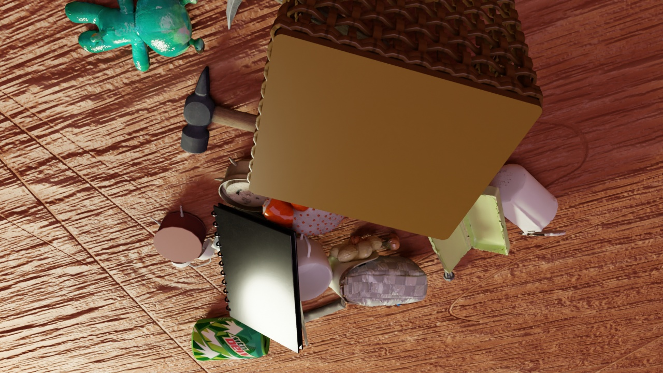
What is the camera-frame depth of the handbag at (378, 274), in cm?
83.6
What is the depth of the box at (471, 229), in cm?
77.7
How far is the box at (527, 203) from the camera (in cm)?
77.2
